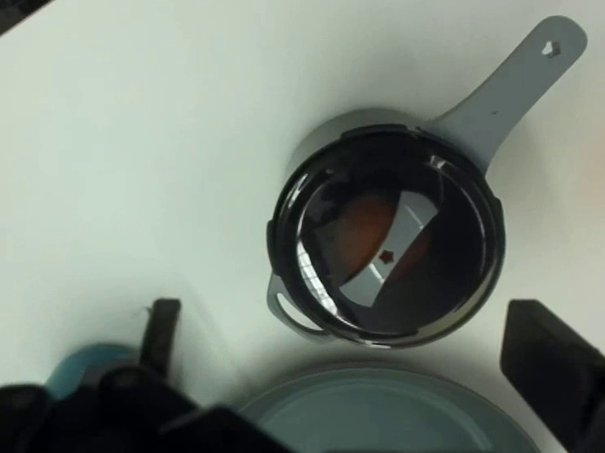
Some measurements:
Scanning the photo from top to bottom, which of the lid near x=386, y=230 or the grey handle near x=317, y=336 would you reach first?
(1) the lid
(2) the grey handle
1
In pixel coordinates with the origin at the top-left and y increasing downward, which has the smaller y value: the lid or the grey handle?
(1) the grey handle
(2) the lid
2
